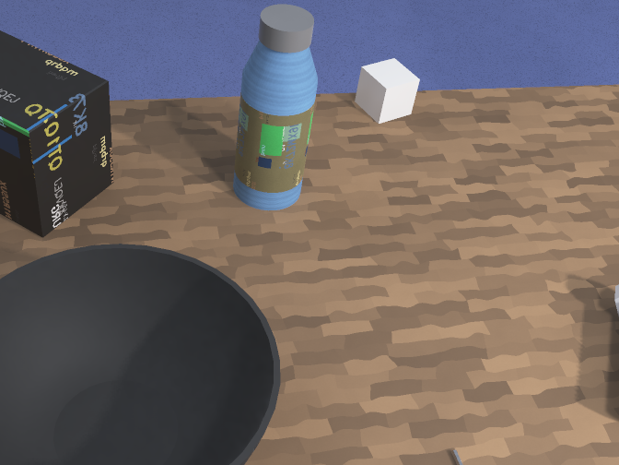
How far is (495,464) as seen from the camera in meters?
0.408

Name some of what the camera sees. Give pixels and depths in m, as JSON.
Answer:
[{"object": "bottle", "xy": [275, 110], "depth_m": 0.468}, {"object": "block", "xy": [386, 90], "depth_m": 0.585}]

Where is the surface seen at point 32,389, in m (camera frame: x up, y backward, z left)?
(-0.076, -0.392, 0.133)

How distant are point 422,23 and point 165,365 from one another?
2.103 meters

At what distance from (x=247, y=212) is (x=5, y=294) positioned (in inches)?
6.91

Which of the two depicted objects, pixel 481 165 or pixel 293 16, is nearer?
pixel 293 16

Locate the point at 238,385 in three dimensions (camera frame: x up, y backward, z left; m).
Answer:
(-0.073, -0.392, 0.034)

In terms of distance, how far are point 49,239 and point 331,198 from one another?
0.179 m

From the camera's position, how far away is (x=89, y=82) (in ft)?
1.522

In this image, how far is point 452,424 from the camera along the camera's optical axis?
42.2 centimetres

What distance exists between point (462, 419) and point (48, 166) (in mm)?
262

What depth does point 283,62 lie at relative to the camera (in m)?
0.455

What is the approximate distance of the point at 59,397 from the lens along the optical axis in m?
0.397

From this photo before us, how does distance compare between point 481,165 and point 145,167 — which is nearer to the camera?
point 145,167

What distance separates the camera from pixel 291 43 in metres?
0.447

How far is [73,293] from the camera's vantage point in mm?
407

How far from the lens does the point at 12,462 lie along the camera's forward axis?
36.0cm
